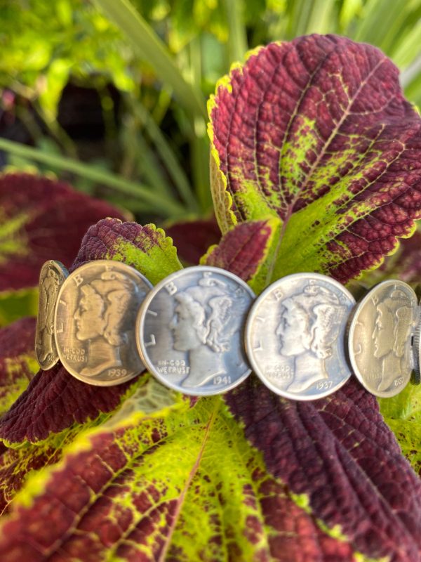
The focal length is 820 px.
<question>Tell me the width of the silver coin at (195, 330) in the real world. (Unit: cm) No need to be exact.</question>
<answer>2 centimeters.</answer>
